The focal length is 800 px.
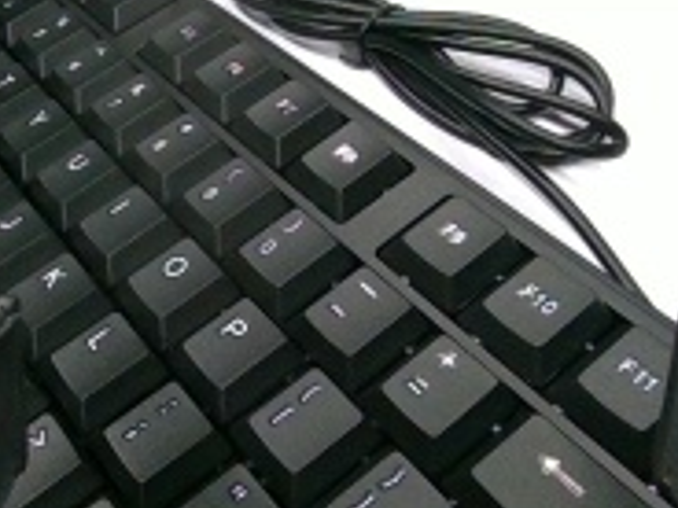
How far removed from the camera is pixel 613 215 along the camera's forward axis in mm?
169

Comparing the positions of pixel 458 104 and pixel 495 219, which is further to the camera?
pixel 458 104

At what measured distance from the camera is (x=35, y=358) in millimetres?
141

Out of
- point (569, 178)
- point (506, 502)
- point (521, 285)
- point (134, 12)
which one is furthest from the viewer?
point (134, 12)

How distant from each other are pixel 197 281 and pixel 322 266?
0.022 metres

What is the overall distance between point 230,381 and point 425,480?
0.114 feet

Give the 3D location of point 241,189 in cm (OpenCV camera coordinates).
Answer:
(-1.9, -1.2, 15.4)

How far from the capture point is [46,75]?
0.190 m

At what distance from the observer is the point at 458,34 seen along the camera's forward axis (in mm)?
194

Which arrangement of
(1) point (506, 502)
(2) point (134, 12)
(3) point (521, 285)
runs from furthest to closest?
(2) point (134, 12) > (3) point (521, 285) > (1) point (506, 502)

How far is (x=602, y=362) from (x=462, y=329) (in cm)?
2.3

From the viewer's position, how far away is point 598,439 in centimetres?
12.1

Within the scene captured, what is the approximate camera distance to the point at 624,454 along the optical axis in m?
0.118

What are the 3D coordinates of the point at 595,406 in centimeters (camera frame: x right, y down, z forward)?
(3.7, 2.3, 12.1)

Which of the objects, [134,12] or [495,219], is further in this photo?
[134,12]

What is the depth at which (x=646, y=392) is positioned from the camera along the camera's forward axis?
0.396 feet

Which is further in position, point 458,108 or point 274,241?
point 458,108

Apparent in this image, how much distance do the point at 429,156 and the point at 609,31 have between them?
0.078 meters

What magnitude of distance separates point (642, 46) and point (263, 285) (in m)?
0.119

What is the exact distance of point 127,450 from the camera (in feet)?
0.403

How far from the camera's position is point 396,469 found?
11.7 cm

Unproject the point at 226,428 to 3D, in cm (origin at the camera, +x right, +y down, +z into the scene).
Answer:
(-1.9, 2.9, 12.9)

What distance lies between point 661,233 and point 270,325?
8.2cm
